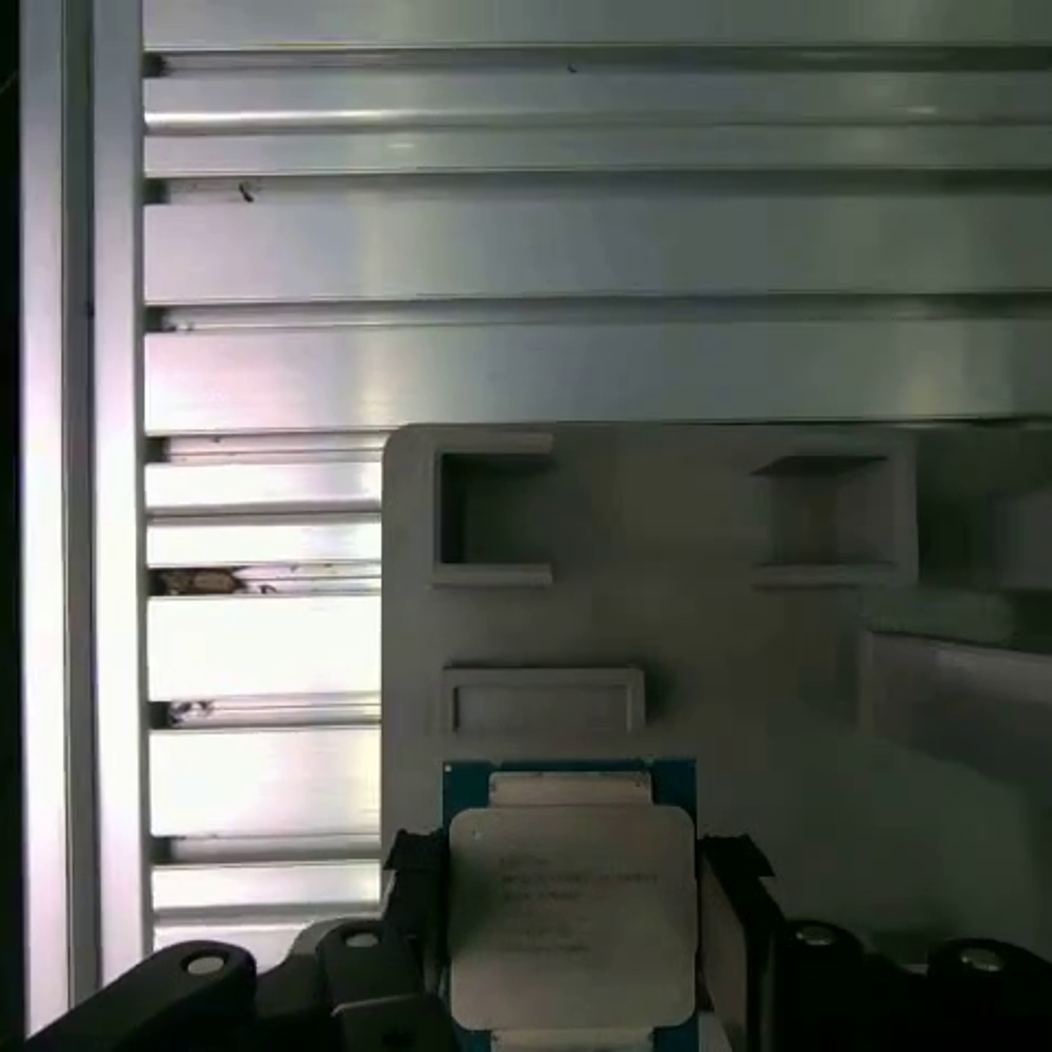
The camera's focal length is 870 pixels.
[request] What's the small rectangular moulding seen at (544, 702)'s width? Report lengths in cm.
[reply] 1.9 centimetres
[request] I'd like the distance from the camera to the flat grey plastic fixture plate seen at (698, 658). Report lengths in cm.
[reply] 25.6 centimetres
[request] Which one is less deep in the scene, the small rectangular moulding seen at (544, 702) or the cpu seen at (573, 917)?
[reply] The cpu
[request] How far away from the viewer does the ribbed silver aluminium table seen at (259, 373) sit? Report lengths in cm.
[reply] 26.2 centimetres
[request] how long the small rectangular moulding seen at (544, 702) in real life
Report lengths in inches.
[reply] 2.2 inches
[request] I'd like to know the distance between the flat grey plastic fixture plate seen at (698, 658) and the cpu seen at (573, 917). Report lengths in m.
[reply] 0.125 metres
